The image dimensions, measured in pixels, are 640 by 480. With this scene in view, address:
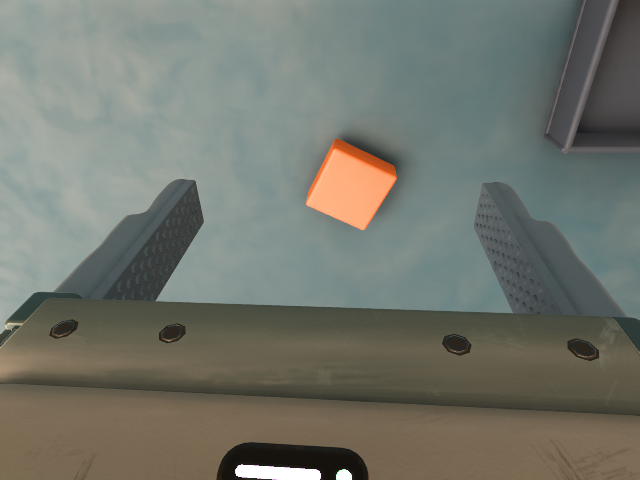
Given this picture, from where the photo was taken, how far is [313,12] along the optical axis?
0.22 m

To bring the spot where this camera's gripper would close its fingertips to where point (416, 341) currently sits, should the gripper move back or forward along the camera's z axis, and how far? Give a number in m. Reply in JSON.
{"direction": "back", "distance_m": 0.093}

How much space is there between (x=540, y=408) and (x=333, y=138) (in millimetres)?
220

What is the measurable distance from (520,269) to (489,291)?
217 mm

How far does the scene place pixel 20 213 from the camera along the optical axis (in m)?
0.31

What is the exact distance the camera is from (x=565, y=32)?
0.22m

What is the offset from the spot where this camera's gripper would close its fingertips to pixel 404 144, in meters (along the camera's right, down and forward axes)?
(0.048, -0.046, 0.095)

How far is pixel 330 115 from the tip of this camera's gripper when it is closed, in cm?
10.9

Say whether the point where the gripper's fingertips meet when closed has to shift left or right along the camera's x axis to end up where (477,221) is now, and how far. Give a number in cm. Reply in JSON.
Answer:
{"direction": "right", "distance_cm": 5.5}

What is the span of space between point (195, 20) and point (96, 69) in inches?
2.82

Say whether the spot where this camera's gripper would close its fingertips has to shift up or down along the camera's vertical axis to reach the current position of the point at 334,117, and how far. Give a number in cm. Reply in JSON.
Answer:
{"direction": "up", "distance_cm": 6.1}

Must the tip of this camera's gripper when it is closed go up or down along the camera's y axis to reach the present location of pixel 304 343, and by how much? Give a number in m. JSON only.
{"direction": "down", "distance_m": 0.033}

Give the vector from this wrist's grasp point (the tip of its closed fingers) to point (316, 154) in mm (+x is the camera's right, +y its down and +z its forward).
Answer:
(-8, -41, 104)

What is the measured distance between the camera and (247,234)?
12.02 inches

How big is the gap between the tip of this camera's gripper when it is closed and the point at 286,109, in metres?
0.11

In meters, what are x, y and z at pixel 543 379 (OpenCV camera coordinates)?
(0.035, 0.022, 0.063)

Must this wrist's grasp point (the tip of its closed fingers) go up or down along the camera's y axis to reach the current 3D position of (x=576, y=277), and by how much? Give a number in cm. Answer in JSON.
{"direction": "down", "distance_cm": 2.4}

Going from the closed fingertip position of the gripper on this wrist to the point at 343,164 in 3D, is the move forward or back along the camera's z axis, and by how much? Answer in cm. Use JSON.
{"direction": "forward", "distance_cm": 8.5}

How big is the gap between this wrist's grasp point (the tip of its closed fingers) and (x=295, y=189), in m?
0.12

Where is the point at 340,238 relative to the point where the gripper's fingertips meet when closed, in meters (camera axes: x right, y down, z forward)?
(0.009, 0.014, 0.138)
